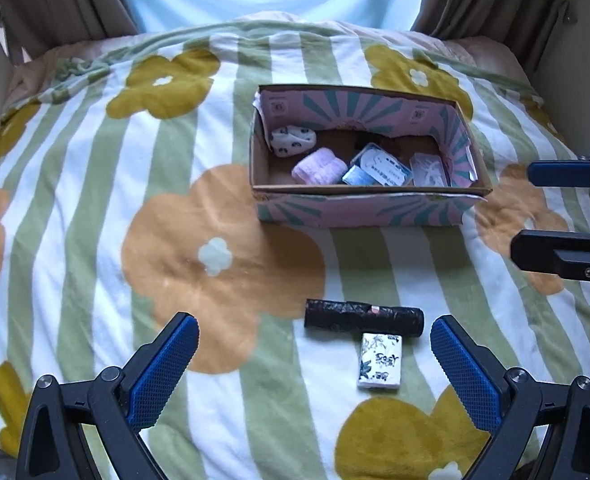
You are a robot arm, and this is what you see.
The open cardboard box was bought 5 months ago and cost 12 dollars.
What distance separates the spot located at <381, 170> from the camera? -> 15.2 in
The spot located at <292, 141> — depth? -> 15.2 in
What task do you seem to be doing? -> Putting small items into a box
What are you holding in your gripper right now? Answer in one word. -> Nothing
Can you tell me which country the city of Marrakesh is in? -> Morocco
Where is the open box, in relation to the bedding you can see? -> The open box is on top of the striped, flowered bedding.
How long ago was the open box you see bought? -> 5 months ago
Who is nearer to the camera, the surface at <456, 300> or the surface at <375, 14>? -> The surface at <456, 300>
